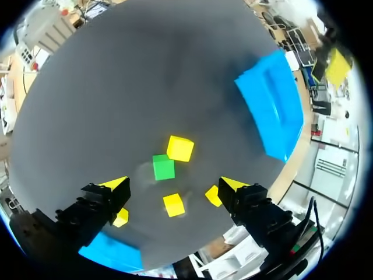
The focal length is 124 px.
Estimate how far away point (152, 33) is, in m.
0.158
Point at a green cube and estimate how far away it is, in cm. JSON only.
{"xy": [164, 167], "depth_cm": 17.1}
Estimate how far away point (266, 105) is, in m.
0.173
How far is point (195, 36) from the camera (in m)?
0.174
